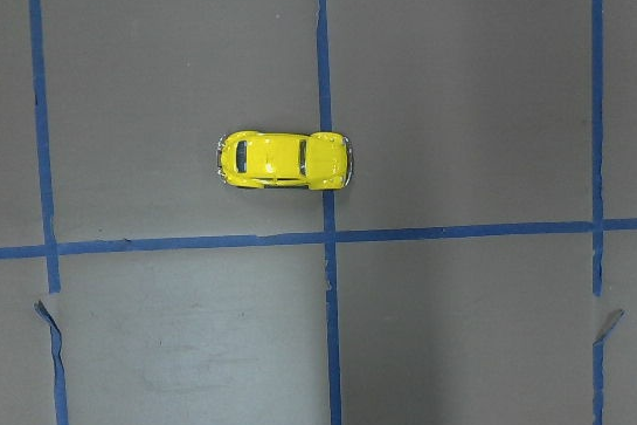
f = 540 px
In reality, the yellow beetle car at (254, 159) is 4.3 centimeters wide.
The estimated length of the yellow beetle car at (254, 159) is 11.3 centimeters.
The blue tape at (48, 206) sits 46.2 centimeters from the camera.
Measured from the camera, the yellow beetle car at (254, 159) is 44.0 centimeters away.
